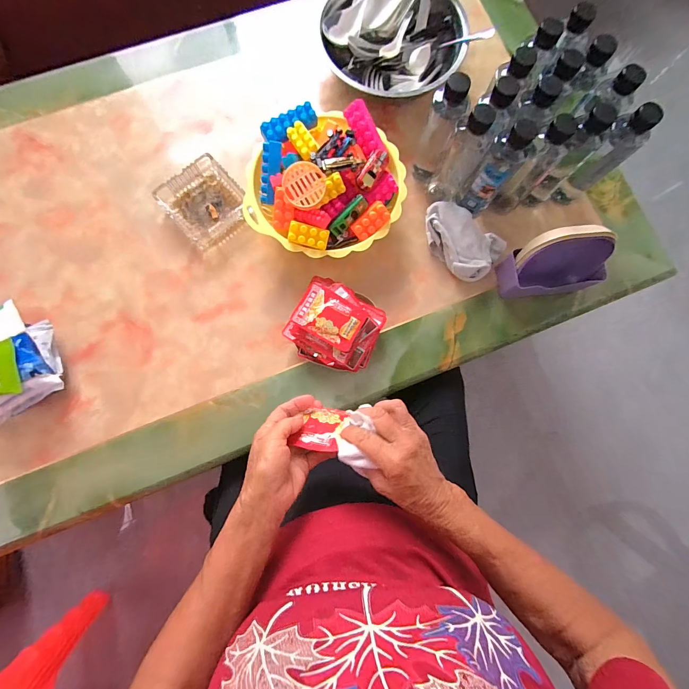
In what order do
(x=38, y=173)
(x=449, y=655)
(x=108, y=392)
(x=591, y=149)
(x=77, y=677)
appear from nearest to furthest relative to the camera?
(x=449, y=655) → (x=591, y=149) → (x=108, y=392) → (x=38, y=173) → (x=77, y=677)

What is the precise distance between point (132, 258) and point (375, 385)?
0.467m

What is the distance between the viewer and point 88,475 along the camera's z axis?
50.4 centimetres

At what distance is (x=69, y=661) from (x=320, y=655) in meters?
1.046

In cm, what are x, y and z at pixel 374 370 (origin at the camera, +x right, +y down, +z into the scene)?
(5.0, 4.4, 55.0)

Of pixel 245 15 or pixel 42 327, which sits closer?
pixel 42 327

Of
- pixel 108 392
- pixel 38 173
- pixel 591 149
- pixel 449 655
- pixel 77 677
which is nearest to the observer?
pixel 449 655

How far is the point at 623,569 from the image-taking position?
1.152m

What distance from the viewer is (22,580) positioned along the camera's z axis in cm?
89.8

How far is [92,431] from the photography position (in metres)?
0.522

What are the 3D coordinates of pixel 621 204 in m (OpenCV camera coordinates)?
(0.504, -0.255, 0.601)

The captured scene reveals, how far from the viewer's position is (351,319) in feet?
1.616

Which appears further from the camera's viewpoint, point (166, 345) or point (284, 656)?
point (166, 345)

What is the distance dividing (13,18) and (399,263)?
1242 millimetres

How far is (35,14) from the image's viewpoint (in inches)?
35.35

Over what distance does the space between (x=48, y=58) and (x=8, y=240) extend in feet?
2.710

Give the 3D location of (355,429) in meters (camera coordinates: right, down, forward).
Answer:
(0.012, 0.092, 0.356)

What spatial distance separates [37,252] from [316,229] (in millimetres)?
486

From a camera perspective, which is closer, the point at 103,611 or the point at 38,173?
the point at 38,173

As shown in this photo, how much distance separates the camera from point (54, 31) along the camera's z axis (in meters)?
0.942

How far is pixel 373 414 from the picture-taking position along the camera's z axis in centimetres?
34.9

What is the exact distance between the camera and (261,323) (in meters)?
0.555

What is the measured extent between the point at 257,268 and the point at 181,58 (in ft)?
1.485
